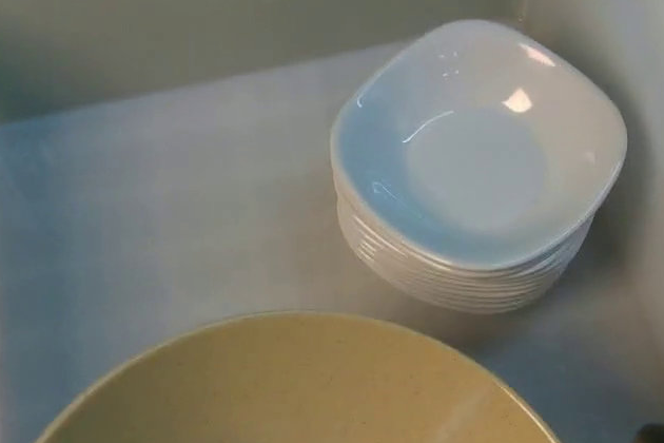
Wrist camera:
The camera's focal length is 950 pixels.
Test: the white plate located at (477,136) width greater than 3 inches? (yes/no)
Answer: yes
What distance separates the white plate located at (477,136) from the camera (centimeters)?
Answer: 47.3
